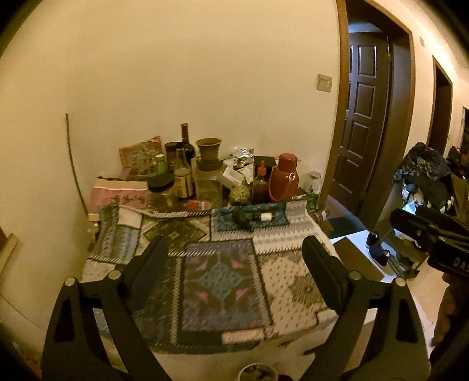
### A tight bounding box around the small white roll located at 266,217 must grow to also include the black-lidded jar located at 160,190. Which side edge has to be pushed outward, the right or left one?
left

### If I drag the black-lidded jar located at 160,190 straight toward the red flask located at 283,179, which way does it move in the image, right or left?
right

